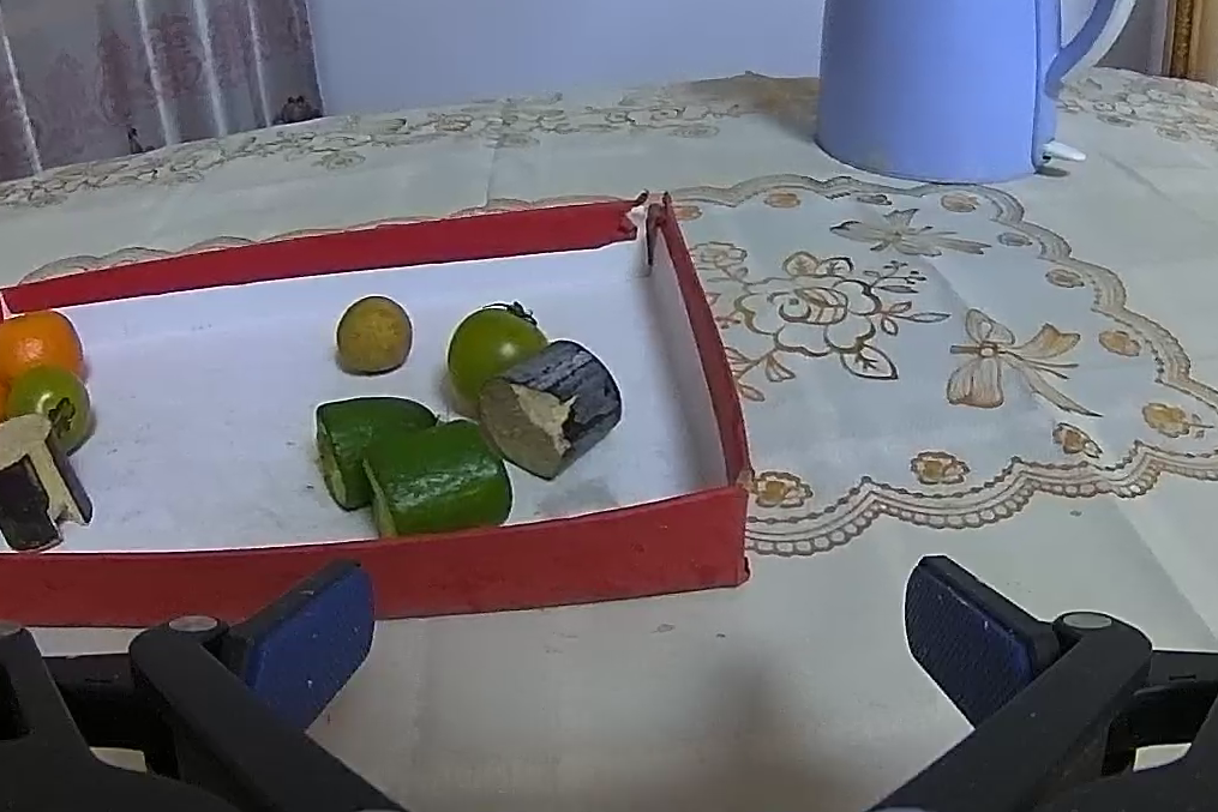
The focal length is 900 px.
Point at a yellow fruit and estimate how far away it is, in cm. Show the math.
Location: (372, 332)
Edges: (374, 295), (374, 373)
Size in pixels = 373 - 295 = 78 px
Physical size ≈ 2.9 cm
Depth = focal length * physical size / size in pixels = 900 * 2.9 / 78 = 33.5 cm
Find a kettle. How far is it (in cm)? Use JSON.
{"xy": [946, 56], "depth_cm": 46.5}
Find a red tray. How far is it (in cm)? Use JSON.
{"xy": [213, 349], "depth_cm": 34.8}
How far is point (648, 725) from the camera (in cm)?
19.5
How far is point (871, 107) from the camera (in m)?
0.50
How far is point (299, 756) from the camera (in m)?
0.07
